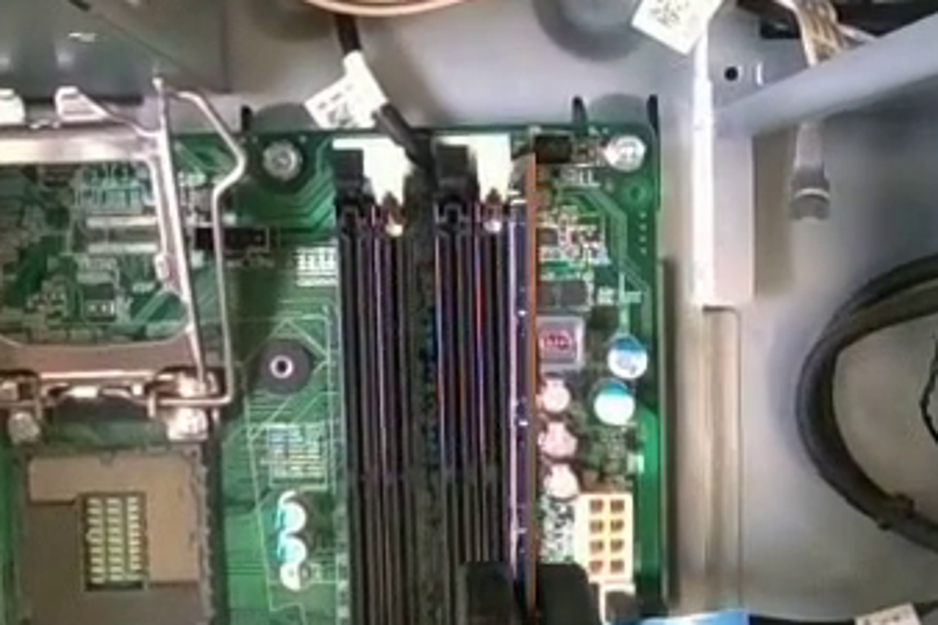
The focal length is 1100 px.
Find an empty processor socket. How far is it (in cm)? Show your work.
Position in the image: (117, 518)
Opposite edges: (20, 545), (205, 541)
Apparent size = sqrt((205 - 20)**2 + (545 - 541)**2) = 185 px
Real size ~ 4.0 cm
Depth = focal length * real size / apparent size = 1100 * 4.0 / 185 = 23.8 cm
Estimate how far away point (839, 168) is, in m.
0.244
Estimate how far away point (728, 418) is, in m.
0.248
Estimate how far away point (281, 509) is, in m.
0.235
